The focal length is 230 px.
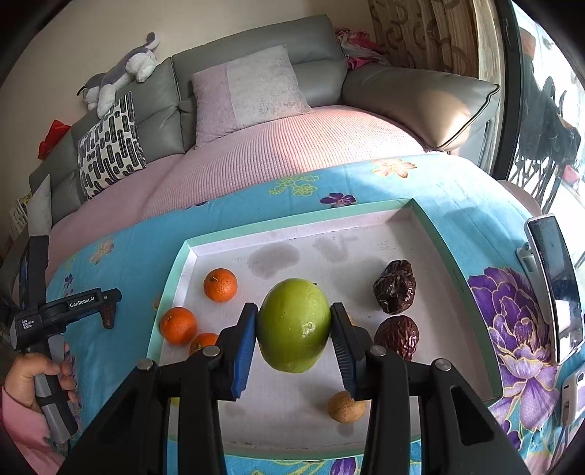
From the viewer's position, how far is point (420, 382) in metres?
0.063

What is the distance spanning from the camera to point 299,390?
0.507 ft

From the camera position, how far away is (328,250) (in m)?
0.247

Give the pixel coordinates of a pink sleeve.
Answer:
[26, 439]

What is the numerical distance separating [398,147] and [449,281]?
1.182 feet

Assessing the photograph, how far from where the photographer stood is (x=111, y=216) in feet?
1.660

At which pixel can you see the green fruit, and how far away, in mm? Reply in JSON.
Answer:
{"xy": [294, 325], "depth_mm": 100}

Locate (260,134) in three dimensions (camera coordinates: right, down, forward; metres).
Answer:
(-0.086, -0.325, 0.557)

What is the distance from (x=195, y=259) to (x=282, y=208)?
5.57 inches

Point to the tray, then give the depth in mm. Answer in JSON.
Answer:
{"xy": [365, 249], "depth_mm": 236}

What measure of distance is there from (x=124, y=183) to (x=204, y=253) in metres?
0.687

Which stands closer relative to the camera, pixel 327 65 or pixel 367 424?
pixel 367 424

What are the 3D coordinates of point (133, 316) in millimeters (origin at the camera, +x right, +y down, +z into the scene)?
(-214, 89, 240)

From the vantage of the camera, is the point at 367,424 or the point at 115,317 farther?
the point at 115,317

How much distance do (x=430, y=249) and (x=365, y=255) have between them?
2.91 inches

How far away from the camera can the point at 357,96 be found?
0.654 meters

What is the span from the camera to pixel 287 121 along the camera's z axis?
0.596m

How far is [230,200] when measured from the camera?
0.363 metres

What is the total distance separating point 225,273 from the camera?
219 mm

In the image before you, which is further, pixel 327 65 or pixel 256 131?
pixel 327 65
